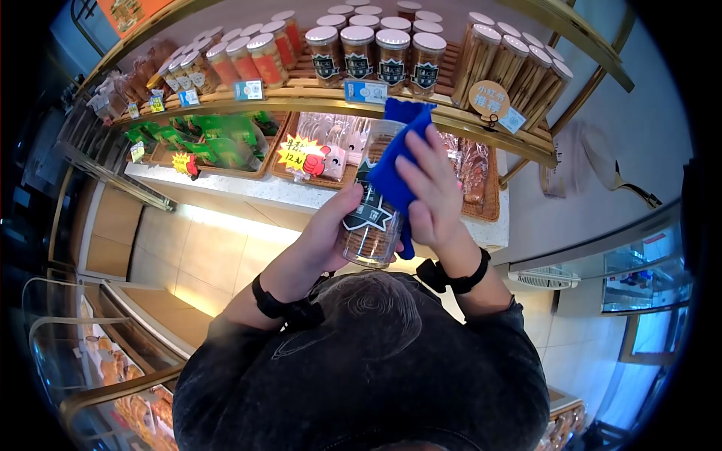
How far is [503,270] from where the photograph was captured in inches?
38.15

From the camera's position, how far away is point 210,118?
72.3 centimetres

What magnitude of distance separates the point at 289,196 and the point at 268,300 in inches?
23.57

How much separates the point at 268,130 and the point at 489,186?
87.4cm

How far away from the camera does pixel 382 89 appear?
0.417 m

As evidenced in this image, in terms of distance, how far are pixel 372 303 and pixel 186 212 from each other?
209.7 centimetres

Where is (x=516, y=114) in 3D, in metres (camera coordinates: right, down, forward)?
(0.348, -0.221, 0.347)

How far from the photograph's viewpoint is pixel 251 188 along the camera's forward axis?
85.0 cm

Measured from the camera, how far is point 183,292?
1.551 meters

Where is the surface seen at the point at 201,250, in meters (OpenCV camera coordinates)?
(-1.164, 0.232, 1.570)

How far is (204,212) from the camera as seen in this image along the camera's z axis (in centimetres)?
190.5

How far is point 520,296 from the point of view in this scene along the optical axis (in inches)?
40.06

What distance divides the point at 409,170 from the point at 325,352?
0.208 m

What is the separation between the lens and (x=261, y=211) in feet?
3.564

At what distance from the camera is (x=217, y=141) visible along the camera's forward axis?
70.5 centimetres

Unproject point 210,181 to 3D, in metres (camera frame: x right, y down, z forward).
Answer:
(-0.600, -0.174, 0.880)

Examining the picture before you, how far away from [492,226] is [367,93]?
625 mm

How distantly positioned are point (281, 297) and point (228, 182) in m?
0.798
